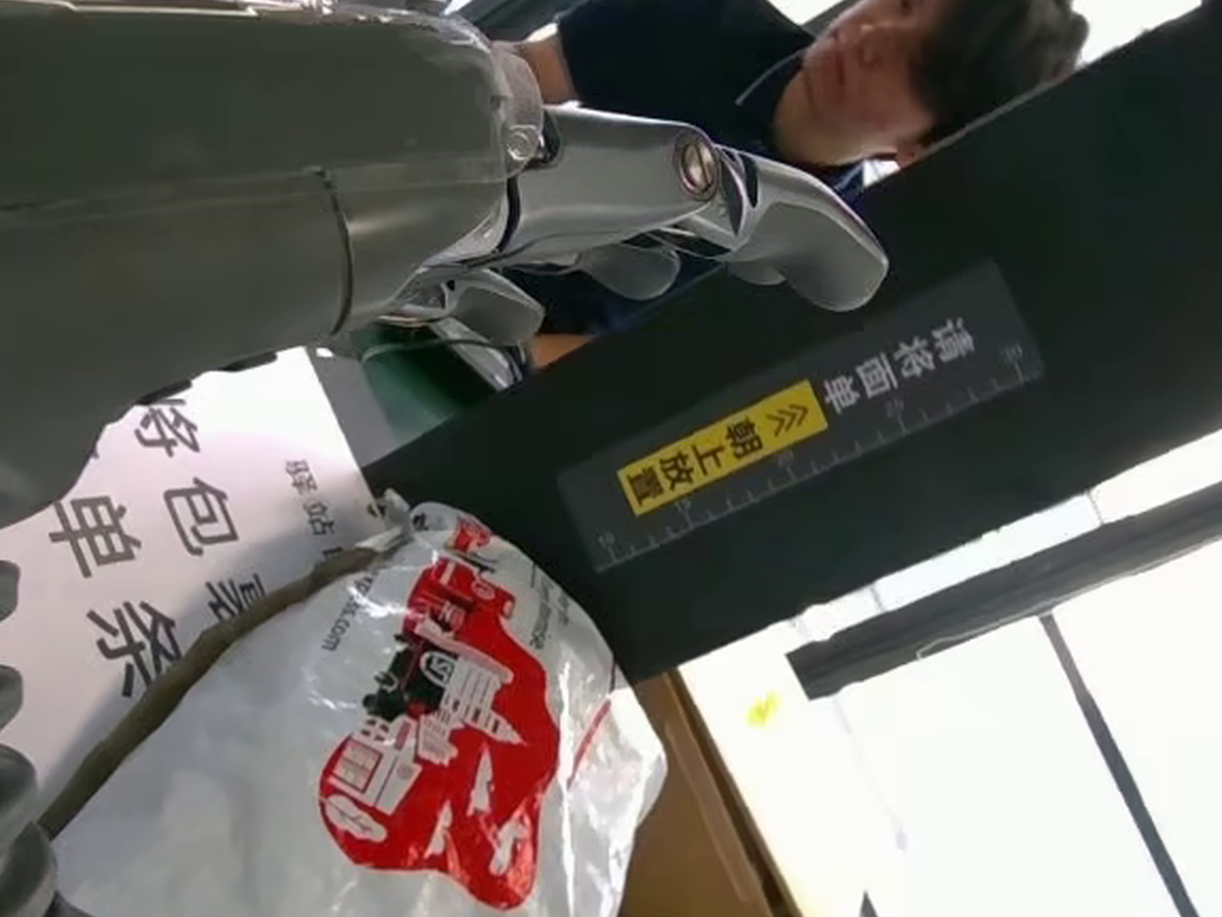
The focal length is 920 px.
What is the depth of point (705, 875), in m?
0.45
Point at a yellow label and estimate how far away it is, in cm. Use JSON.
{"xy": [764, 427], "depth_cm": 37.5}
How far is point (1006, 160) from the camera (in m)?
0.34
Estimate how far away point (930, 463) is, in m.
0.36
